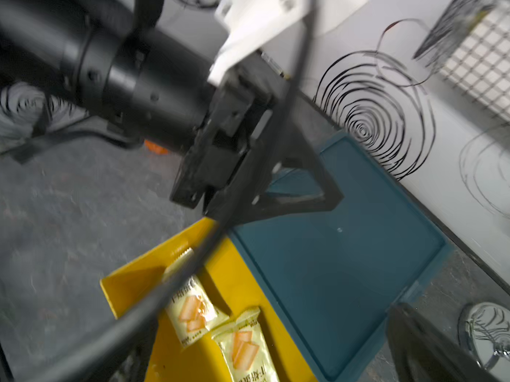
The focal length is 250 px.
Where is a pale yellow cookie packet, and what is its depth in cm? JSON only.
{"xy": [238, 337], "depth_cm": 24.8}
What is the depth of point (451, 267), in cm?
51.2
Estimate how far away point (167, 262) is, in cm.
27.5
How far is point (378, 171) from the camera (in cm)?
30.8
